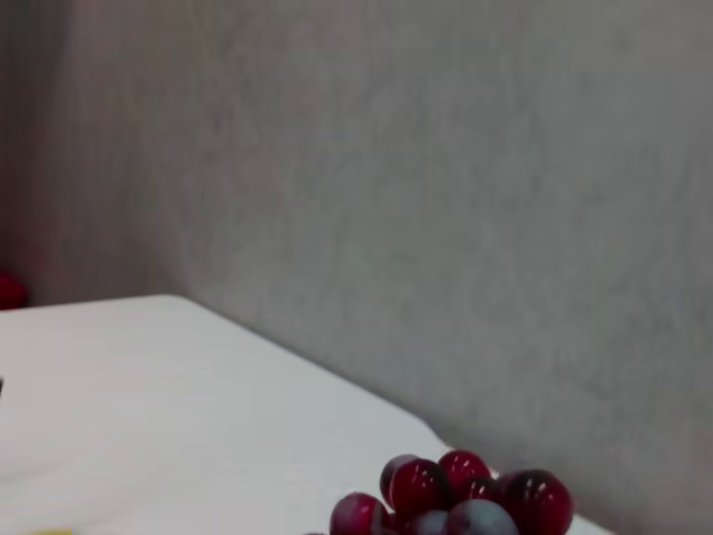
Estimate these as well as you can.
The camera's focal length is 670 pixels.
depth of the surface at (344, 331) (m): 0.764
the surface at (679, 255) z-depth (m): 0.530
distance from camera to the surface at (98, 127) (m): 1.076
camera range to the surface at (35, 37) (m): 1.175
